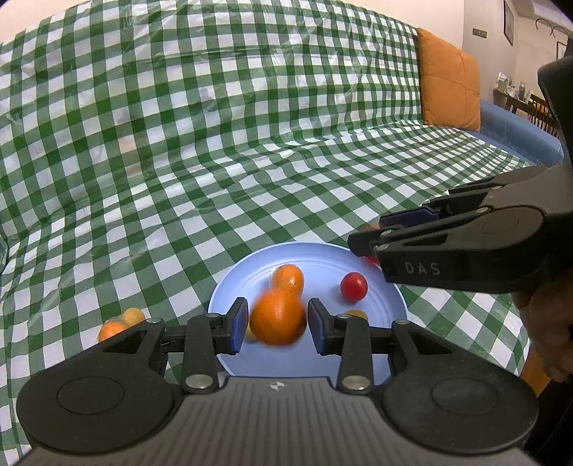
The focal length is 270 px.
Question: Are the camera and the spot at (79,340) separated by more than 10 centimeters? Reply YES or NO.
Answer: YES

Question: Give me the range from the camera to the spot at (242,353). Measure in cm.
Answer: Roughly 23.5 centimeters

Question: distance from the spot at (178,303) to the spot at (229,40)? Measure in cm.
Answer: Roughly 54.0 centimeters

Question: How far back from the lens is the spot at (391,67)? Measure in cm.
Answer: Roughly 74.0 centimeters

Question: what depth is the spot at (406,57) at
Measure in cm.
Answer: Roughly 76.4 centimeters

